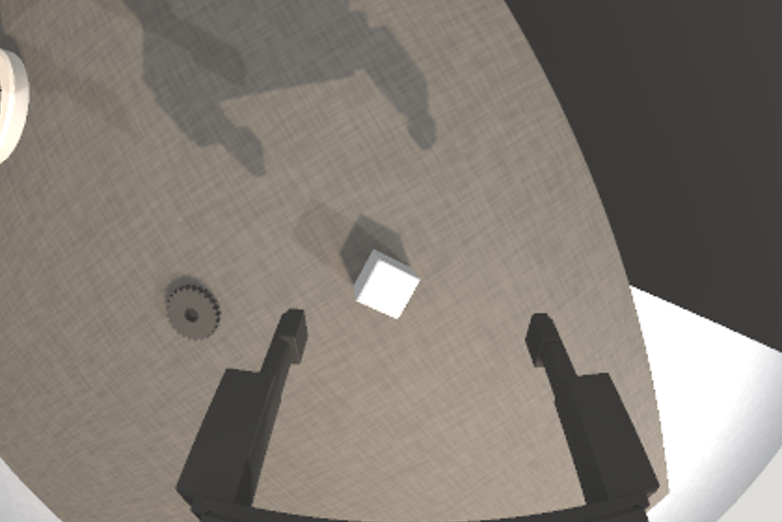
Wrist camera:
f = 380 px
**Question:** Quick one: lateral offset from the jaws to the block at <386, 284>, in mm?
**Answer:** Left 16 millimetres.

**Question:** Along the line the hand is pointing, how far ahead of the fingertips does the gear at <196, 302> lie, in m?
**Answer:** About 0.047 metres.

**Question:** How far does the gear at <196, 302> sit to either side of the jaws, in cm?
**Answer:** Left 13.6 centimetres.

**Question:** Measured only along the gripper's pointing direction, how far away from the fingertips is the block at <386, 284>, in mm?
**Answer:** About 56 millimetres.

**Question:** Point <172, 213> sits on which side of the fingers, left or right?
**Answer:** Left.

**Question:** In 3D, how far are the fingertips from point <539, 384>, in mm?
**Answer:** About 186 millimetres.

